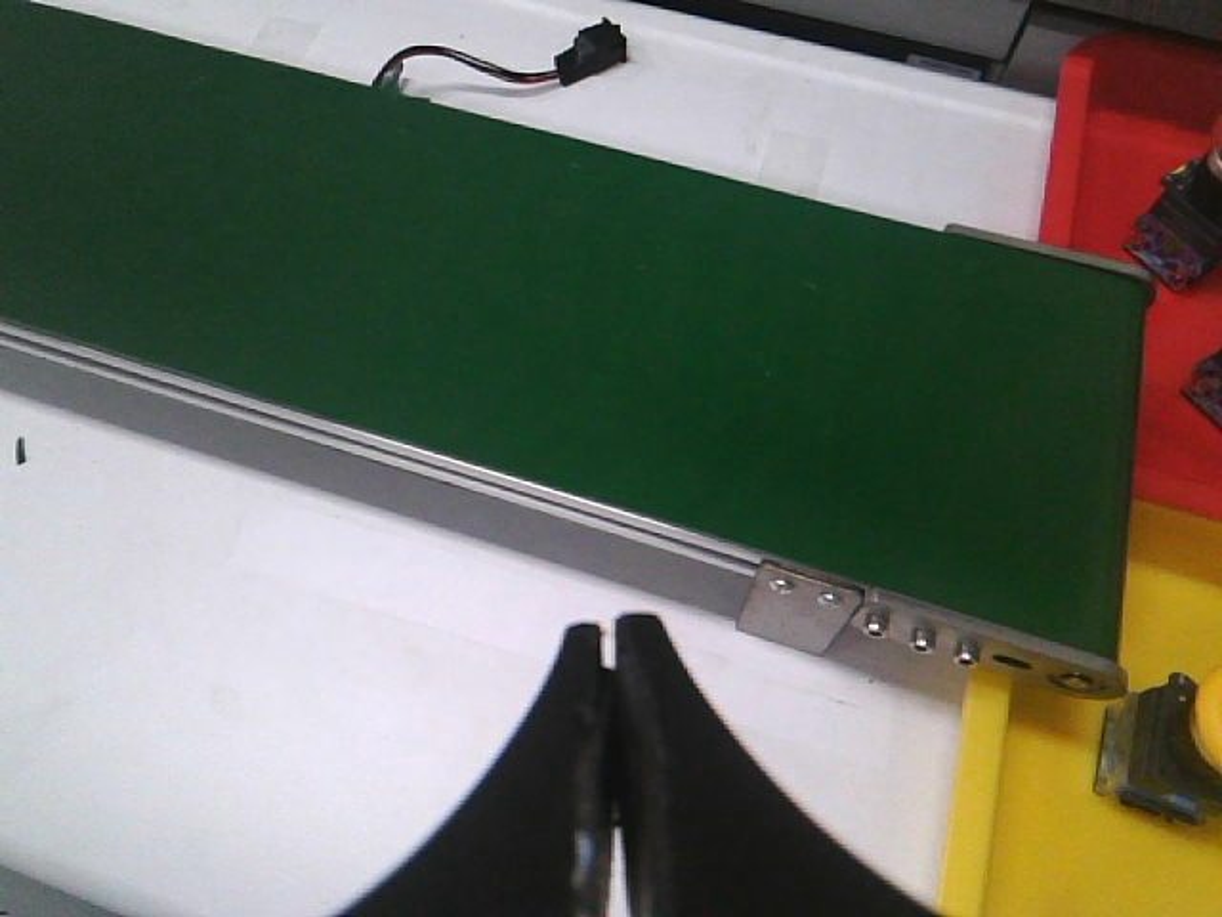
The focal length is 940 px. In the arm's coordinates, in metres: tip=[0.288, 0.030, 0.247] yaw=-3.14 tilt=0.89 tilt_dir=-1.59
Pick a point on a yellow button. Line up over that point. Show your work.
Yellow button: pixel (1207, 711)
Where the gripper would land: (614, 861)
Error right in the picture: about 0.169 m
Error up in the picture: about 0.037 m
Picture right, in the arm's axes = (cos(yaw), sin(yaw)) = (cos(-3.14), sin(-3.14)) = (-1.000, -0.002)
Picture up, in the arm's axes = (-sin(yaw), cos(yaw)) = (0.002, -1.000)
Move = error right * picture right + error up * picture up = 0.169 * (-1.000, -0.002) + 0.037 * (0.002, -1.000) = (-0.169, -0.037) m
Goal = tip + move = (0.288, 0.030) + (-0.169, -0.037) = (0.119, -0.007) m
Length of the move = sqrt((-0.169)^2 + (-0.037)^2) = 0.173 m
Lined up before moving (within 0.02 m)? 0.173 >= 0.02, so no
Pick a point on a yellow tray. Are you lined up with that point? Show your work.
Yellow tray: pixel (1037, 845)
Where the gripper would land: (614, 861)
Error right in the picture: about 0.144 m
Error up in the picture: about 0.012 m
Picture right, in the arm's axes = (cos(yaw), sin(yaw)) = (cos(-3.14), sin(-3.14)) = (-1.000, -0.002)
Picture up, in the arm's axes = (-sin(yaw), cos(yaw)) = (0.002, -1.000)
Move = error right * picture right + error up * picture up = 0.144 * (-1.000, -0.002) + 0.012 * (0.002, -1.000) = (-0.144, -0.012) m
Goal = tip + move = (0.288, 0.030) + (-0.144, -0.012) = (0.144, 0.018) m
Length of the move = sqrt((-0.144)^2 + (-0.012)^2) = 0.144 m
Lined up (within 0.02 m)? 0.144 >= 0.02, so no
